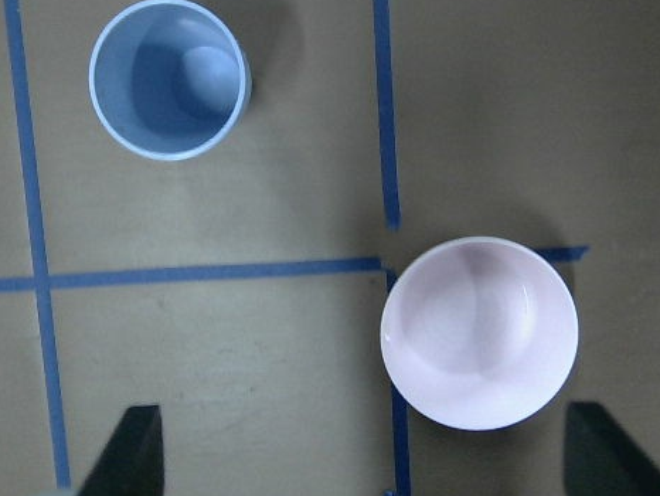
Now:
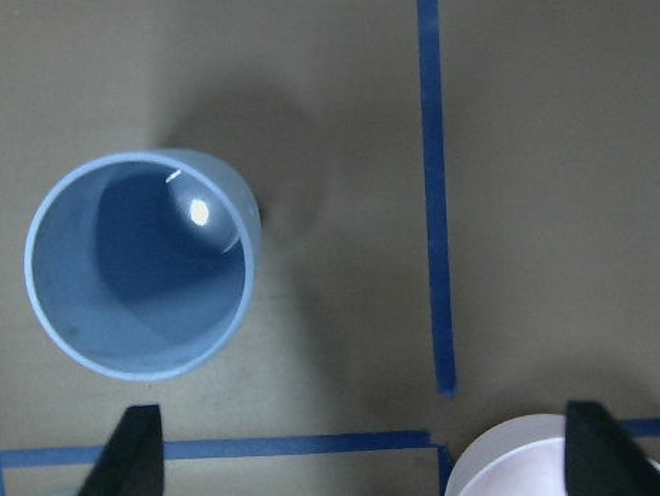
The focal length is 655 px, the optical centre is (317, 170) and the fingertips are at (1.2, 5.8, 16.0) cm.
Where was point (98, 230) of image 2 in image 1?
[133, 80]
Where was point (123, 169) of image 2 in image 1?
[152, 31]
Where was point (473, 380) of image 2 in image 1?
[413, 217]
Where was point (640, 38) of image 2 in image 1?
out of view
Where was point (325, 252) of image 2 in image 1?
[300, 115]
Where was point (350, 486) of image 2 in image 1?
[318, 301]
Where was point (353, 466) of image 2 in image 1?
[320, 286]
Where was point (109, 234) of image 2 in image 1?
[140, 89]
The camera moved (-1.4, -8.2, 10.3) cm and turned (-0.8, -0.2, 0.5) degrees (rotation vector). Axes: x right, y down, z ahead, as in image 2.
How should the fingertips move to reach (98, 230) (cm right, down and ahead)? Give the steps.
In image 1: (133, 80)
Lens distortion: small
Without the rotation = (133, 80) rotated by (0.8, 0.2, -0.5) degrees = (134, 72)
Disparity in y = 72 - 230 = -158 px
Pixels from centre = 72 - 170 = -98 px
Depth = (focal length * move down - pixels from centre * move ahead) / disparity = (655 * (-8.2) - (-98) * 10.3) / (-158) = (-5371 - (-1009.4)) / (-158) = -4361.6 / (-158) = 27.6 cm
Right of the camera = (x - centre x) * depth / focal length = (98 - 317) * 27.6 / 655 = -9.2 cm
Down from the camera = (y - centre y) * depth / focal length = (230 - 170) * 27.6 / 655 = 2.5 cm
Offset = (right, down, depth) - fingertips = (-9.2, 2.5, 27.6) - (1.2, 5.8, 16.0) = (-10.4, -3.3, 11.6) cm
If I closed now, would that point be between the fingertips? no
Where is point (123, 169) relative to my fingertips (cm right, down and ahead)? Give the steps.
In image 1: (152, 31)
Lens distortion: small
Without the rotation = (152, 31) rotated by (0.8, 0.2, -0.5) degrees = (153, 23)
Disparity in y = 23 - 169 = -146 px
Pixels from centre = 23 - 170 = -147 px
Depth = (focal length * move down - pixels from centre * move ahead) / disparity = (655 * (-8.2) - (-147) * 10.3) / (-146) = (-5371 - (-1514.1)) / (-146) = -3856.9 / (-146) = 26.4 cm
Right of the camera = (x - centre x) * depth / focal length = (123 - 317) * 26.4 / 655 = -7.8 cm
Down from the camera = (y - centre y) * depth / focal length = (169 - 170) * 26.4 / 655 = 0.0 cm
Offset = (right, down, depth) - fingertips = (-7.8, 0.0, 26.4) - (1.2, 5.8, 16.0) = (-9.0, -5.8, 10.4) cm
If I closed now, would that point be between the fingertips? no
